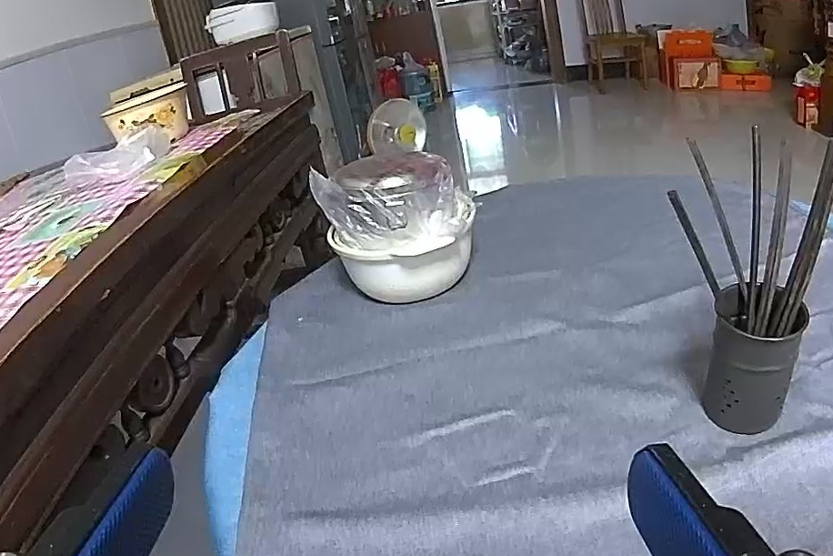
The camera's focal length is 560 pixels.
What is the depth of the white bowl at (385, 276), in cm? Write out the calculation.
Real size ~ 14.8 cm
Edge pixels: (344, 265), (467, 265)
Size in pixels = 467 - 344 = 123 px
Depth = focal length * real size / size in pixels = 560 * 14.8 / 123 = 67.4 cm
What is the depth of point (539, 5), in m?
4.294
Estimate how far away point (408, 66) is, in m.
4.134
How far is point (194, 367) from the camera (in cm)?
59.4
